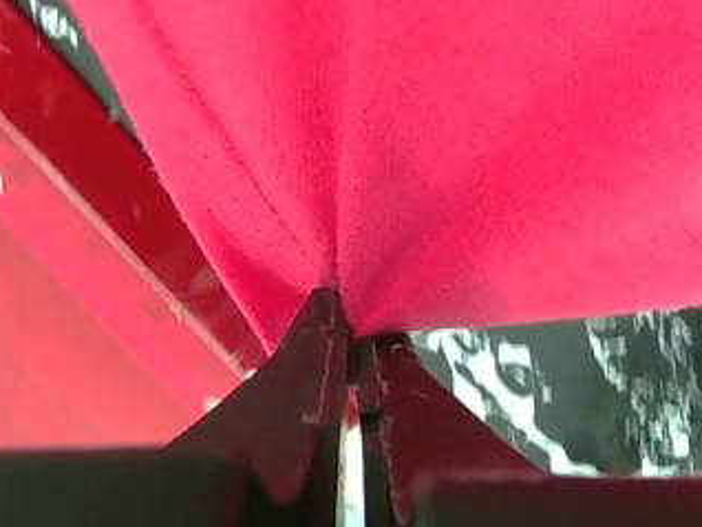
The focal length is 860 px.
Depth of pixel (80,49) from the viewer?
Approx. 192 millimetres.

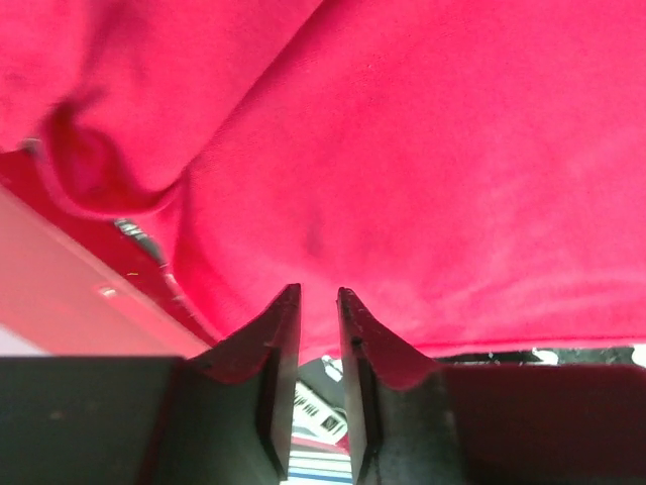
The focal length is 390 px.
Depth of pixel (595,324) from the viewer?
Approx. 140 millimetres.

